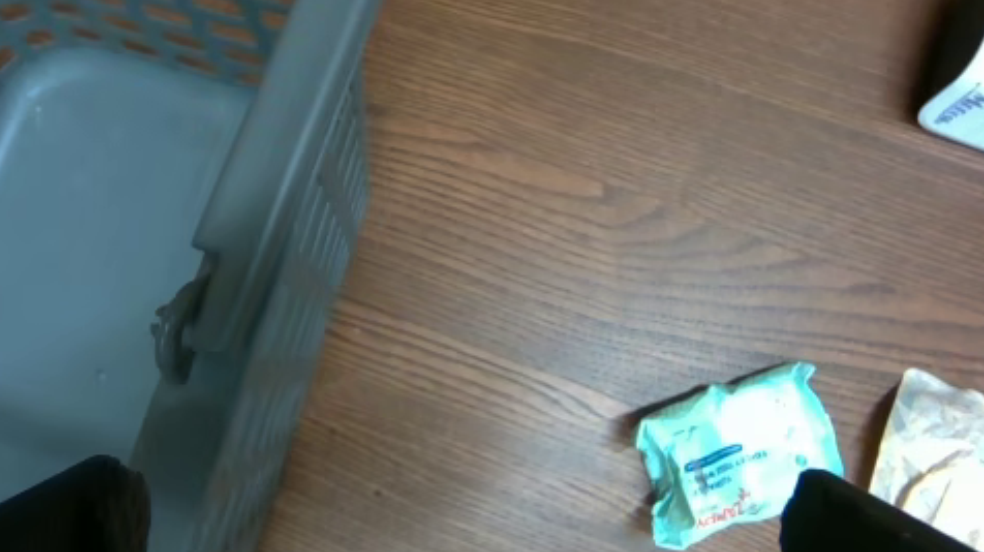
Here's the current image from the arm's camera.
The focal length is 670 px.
the packet at (730, 445) width, estimated:
103 millimetres
3D dist the basket at (81, 106) to the packet at (730, 445):
424 millimetres
